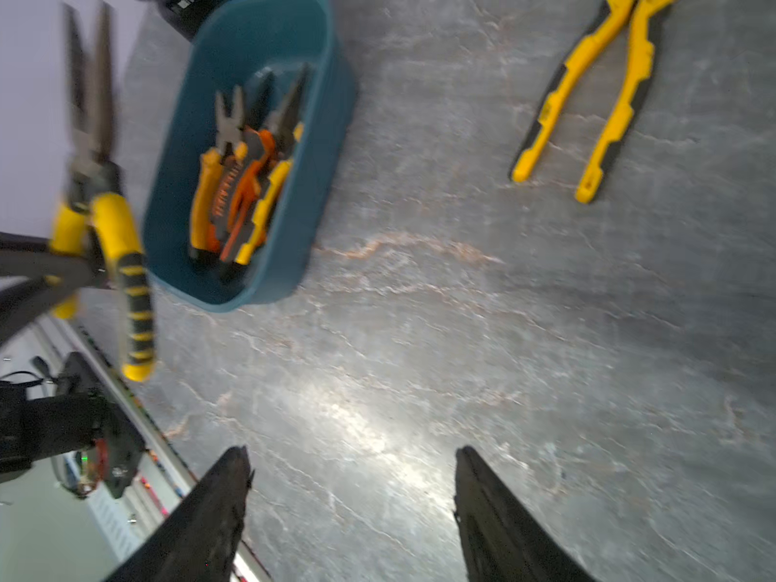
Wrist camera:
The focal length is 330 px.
left/right + up/down from the gripper axis to the pliers located at <626, 104>
(Unit: metres) Answer in JSON. Count right and down as positive.
Answer: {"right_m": 0.162, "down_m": -0.090}
Approach-axis distance from fingertips to the pliers located at <626, 104>, please. (Unit: metres) Answer in JSON.
Answer: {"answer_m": 0.152}
Which way is the dark teal storage box located at <258, 37> from the fingertips, left or right, and how far? (Unit: metres) Answer in JSON. Use signs: + is right.
Answer: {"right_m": -0.087}
In gripper-forward terms, how far away is the dark teal storage box located at <258, 37> from the tips? (Unit: metres) Answer in JSON.
Answer: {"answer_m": 0.312}
Please tell me how far I should go up or down in the gripper frame to center on the dark teal storage box located at <258, 37>. (Unit: metres) Answer in JSON. Use signs: + is down.
Answer: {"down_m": -0.144}
